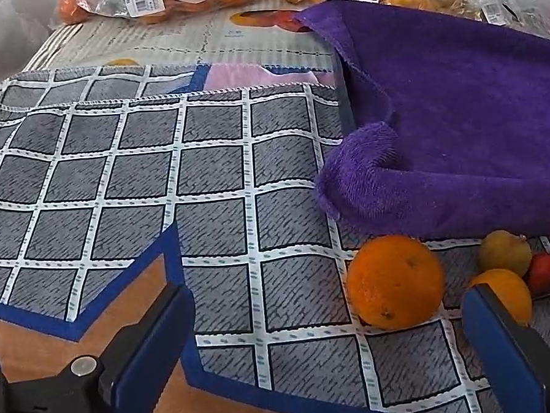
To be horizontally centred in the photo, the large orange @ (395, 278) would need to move left.
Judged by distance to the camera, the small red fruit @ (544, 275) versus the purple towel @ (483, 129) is closer.
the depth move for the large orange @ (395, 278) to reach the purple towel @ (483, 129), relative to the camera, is farther
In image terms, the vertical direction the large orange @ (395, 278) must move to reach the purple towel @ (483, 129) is up.
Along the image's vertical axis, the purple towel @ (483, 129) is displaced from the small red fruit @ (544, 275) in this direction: up.
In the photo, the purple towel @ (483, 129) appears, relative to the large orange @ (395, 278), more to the right.
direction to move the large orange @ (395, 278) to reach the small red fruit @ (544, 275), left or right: right
